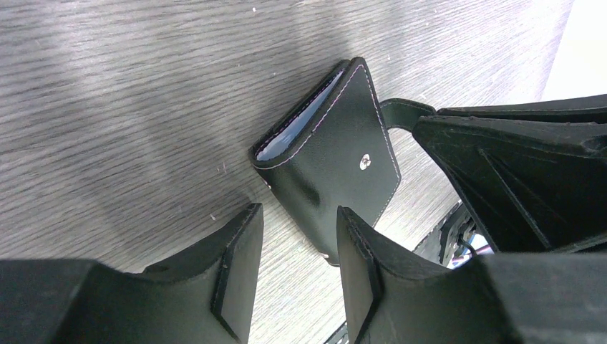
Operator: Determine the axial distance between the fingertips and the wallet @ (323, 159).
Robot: 0.016 m
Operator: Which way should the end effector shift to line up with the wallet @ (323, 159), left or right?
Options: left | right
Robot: right
